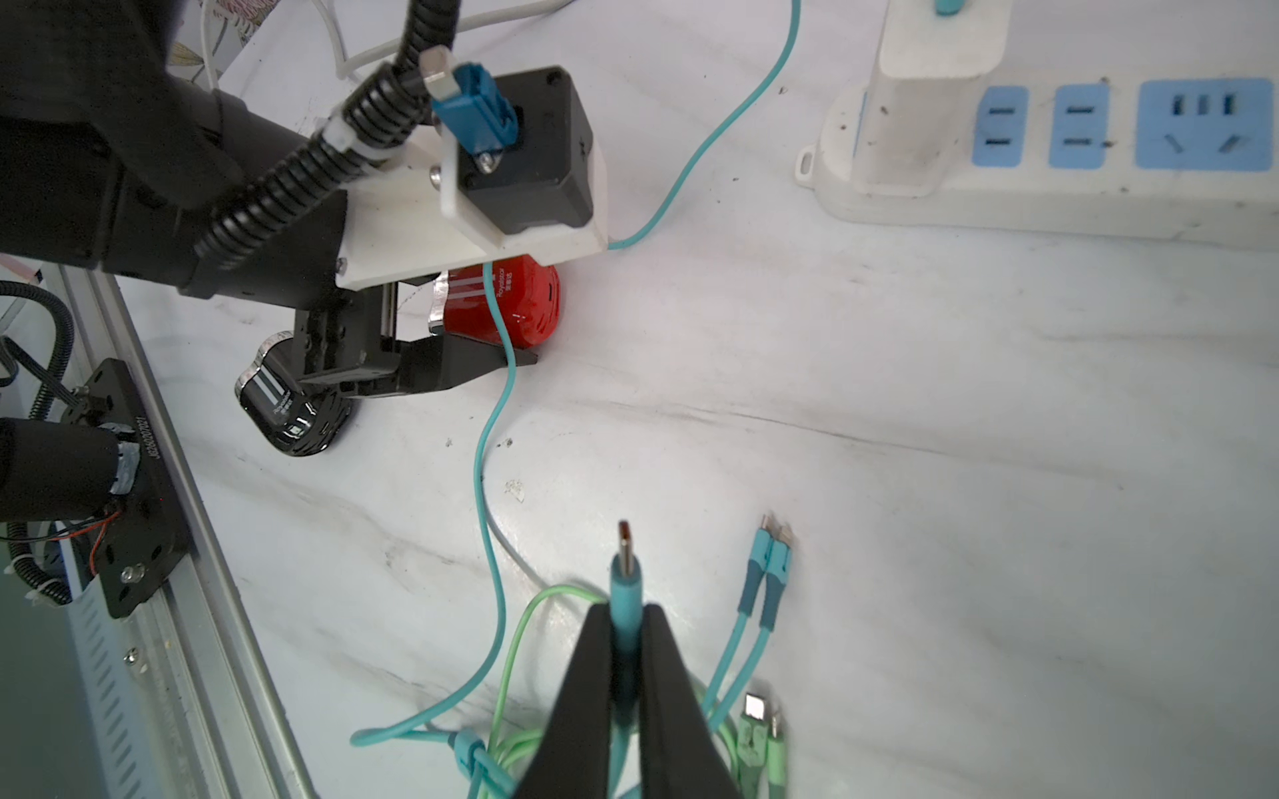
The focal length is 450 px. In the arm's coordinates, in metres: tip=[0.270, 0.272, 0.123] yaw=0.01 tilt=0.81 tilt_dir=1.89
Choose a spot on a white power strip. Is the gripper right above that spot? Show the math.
White power strip: pixel (1116, 198)
Going straight down, the gripper lands at: (704, 582)
Gap right in the image: about 0.155 m
Gap up in the image: about 0.125 m
Image right, in the arm's axes = (cos(yaw), sin(yaw)) = (cos(0.01), sin(0.01)) = (1.000, 0.010)
Image up, in the arm's axes = (-sin(yaw), cos(yaw)) = (-0.010, 1.000)
Move = gap right * image right + gap up * image up = 0.155 * (1.000, 0.010) + 0.125 * (-0.010, 1.000) = (0.154, 0.127) m
New position = tip + move = (0.270, 0.272) + (0.154, 0.127) = (0.424, 0.399) m
Length of the move = sqrt(0.154^2 + 0.127^2) = 0.200 m
Lined up (within 0.02 m)? 0.200 >= 0.02, so no
